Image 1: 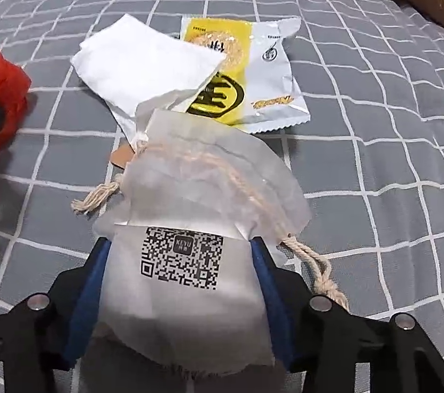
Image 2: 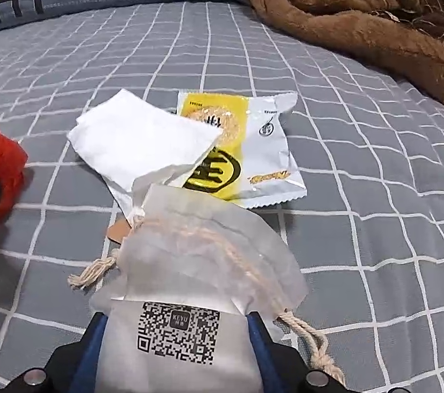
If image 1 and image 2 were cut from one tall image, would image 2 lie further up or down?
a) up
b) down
a
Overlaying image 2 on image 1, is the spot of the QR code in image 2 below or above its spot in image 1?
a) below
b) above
a
